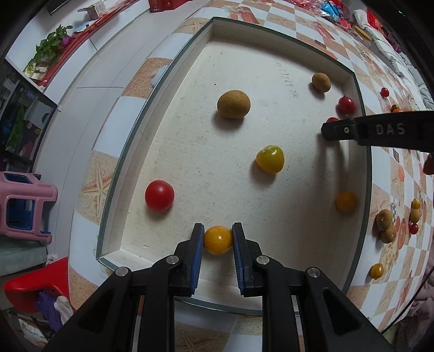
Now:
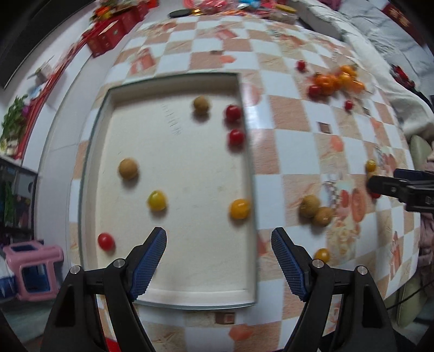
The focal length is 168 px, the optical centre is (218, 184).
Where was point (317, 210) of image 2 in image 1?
[389, 226]
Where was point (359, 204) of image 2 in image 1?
[402, 234]
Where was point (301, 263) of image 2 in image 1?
on the gripper
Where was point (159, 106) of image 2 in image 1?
[273, 60]
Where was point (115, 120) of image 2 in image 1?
[210, 51]
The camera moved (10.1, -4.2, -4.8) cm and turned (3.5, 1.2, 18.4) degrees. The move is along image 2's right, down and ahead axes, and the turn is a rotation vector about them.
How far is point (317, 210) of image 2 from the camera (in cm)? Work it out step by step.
Same point in image 1: (389, 226)
Lens distortion: too large to triangulate
Depth: about 17.3 cm
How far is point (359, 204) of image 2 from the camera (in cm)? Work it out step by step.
Same point in image 1: (402, 234)
Lens distortion: too large to triangulate
Depth: about 18.9 cm
